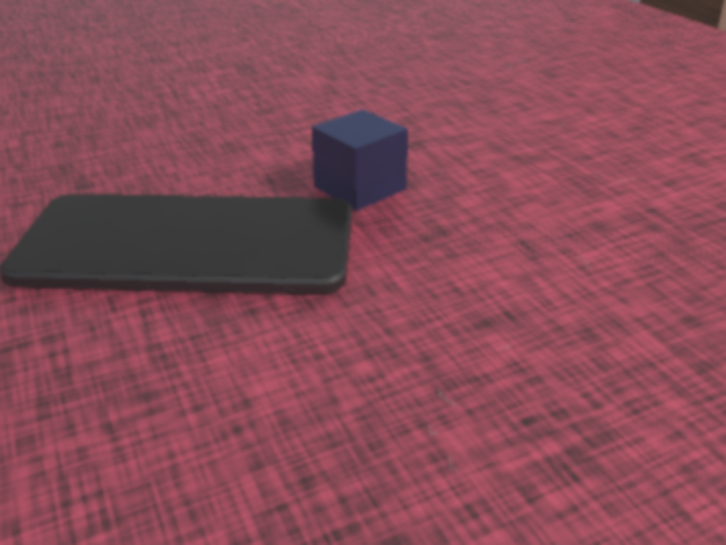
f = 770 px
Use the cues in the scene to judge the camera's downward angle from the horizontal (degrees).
35 degrees

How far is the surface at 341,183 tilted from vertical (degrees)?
0 degrees

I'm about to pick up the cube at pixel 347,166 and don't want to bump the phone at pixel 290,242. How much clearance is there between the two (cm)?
0.5 centimetres

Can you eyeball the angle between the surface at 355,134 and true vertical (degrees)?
89 degrees

